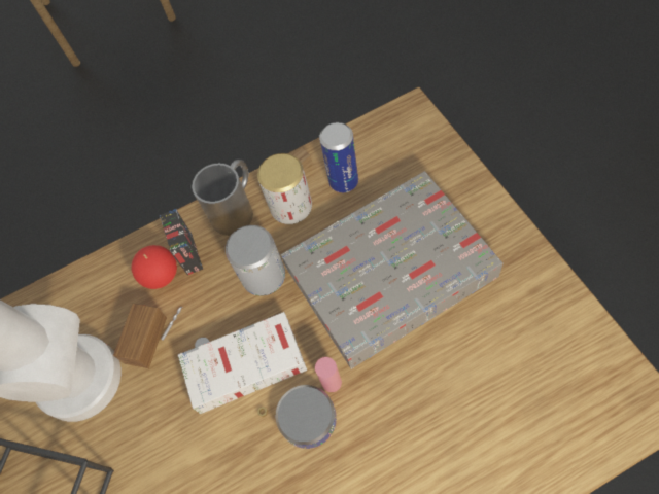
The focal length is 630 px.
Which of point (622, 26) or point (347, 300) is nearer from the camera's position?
point (347, 300)

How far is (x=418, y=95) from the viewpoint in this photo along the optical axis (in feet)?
3.87

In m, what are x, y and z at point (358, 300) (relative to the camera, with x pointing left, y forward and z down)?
(-0.044, 0.948, 0.080)

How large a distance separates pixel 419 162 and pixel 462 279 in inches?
10.29

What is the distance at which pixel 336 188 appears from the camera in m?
1.09

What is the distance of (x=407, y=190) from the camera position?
3.366 feet

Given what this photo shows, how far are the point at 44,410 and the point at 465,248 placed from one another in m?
0.68

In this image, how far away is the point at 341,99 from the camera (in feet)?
6.73

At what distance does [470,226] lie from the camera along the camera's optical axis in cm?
98.3

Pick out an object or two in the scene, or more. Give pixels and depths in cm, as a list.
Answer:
- can [285,188]: 98.5 cm
- box [241,363]: 93.6 cm
- cylinder [328,375]: 87.3 cm

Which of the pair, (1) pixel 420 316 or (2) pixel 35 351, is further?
(1) pixel 420 316

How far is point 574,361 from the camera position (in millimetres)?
921

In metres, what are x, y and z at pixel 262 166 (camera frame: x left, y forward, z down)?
(0.108, 1.008, -0.129)

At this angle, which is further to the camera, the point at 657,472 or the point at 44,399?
the point at 657,472

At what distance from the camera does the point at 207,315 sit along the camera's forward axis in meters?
1.02

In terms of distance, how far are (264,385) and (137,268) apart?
0.909 ft

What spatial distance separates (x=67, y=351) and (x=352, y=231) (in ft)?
1.48

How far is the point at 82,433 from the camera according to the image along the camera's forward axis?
0.95 meters
